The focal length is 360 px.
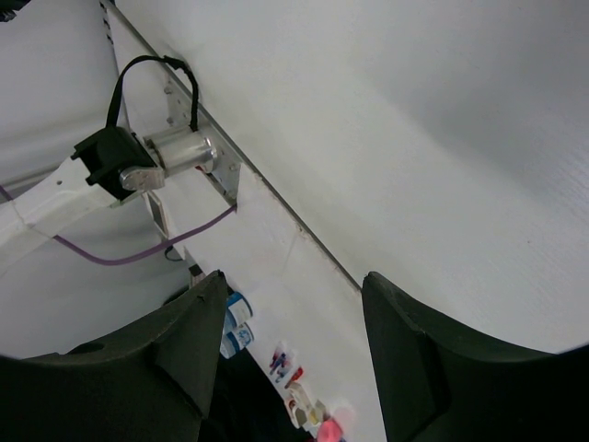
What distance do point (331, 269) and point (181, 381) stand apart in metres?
0.36

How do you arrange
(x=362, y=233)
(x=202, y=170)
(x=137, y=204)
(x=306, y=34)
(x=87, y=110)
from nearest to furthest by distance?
(x=306, y=34), (x=362, y=233), (x=202, y=170), (x=87, y=110), (x=137, y=204)

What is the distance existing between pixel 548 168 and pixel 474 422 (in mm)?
200

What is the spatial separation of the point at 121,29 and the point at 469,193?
0.63 m

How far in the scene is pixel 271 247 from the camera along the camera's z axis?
0.55 m

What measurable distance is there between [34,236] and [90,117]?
466 mm

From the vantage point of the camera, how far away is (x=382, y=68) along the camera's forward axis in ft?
0.87

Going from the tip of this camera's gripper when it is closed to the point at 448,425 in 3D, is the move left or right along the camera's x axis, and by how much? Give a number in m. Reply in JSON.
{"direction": "right", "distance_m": 0.030}

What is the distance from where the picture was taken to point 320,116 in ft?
1.11

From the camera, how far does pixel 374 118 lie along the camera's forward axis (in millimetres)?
291

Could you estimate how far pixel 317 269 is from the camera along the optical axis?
47.0cm

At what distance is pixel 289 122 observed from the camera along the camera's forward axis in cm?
37.9

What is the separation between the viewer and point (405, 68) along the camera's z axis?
25.0 centimetres

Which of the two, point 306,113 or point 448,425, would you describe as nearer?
point 448,425

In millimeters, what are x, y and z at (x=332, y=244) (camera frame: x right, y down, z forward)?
(37, 22, 423)

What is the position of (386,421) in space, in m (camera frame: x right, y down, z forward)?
(0.027, 0.061, 0.112)

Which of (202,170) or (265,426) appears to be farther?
(265,426)

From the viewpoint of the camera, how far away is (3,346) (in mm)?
1245

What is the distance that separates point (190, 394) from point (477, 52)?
22.9cm

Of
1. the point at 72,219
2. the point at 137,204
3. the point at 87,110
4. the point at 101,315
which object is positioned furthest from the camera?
the point at 101,315

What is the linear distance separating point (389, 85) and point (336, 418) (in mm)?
620

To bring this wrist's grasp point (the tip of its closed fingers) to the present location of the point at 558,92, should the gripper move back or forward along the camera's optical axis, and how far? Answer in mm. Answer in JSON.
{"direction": "forward", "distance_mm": 40}

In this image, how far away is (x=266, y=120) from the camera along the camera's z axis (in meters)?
0.41

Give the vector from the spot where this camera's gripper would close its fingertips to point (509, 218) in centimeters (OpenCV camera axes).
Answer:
(14.3, -2.6, 9.3)

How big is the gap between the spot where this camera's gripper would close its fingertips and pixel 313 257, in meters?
0.31

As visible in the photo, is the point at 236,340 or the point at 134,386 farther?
the point at 236,340

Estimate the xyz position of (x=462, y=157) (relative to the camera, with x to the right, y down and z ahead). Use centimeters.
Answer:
(11.1, -4.7, 24.8)
